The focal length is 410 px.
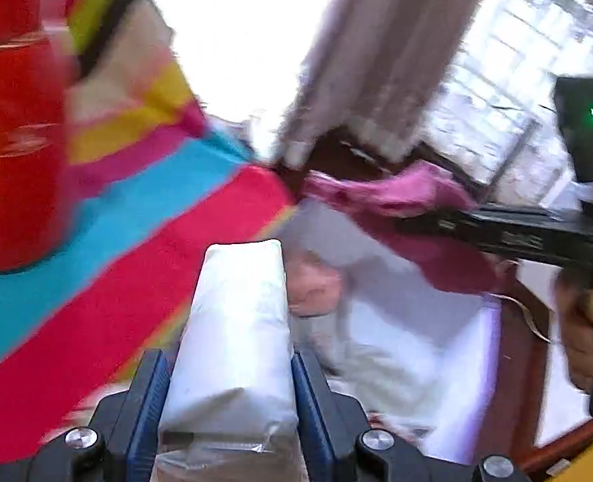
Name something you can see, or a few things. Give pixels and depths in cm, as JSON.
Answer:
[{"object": "white wrapped soft pack", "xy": [238, 351], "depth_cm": 10.7}]

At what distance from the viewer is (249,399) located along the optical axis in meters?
0.09

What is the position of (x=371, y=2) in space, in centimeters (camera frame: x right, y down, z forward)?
(25.7, -72.3, 110.8)

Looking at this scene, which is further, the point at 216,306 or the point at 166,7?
the point at 166,7

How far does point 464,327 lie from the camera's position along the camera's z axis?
0.47 meters

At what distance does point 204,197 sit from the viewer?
37.3 centimetres

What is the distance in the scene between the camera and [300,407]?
96 millimetres

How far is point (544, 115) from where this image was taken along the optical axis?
1.57 metres

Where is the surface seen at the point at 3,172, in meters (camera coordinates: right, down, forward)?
(-0.168, -0.042, 0.195)

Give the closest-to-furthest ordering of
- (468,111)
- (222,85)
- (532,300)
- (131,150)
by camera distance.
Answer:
(131,150) → (222,85) → (532,300) → (468,111)

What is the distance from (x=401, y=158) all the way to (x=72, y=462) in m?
1.92

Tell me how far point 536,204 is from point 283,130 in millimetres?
1366

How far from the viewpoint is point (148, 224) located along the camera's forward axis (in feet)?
1.06

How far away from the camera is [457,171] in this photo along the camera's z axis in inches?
80.49

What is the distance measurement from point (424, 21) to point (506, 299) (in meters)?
1.17

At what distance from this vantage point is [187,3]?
2.899 feet

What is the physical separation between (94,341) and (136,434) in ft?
0.63

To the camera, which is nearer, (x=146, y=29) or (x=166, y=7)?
(x=146, y=29)
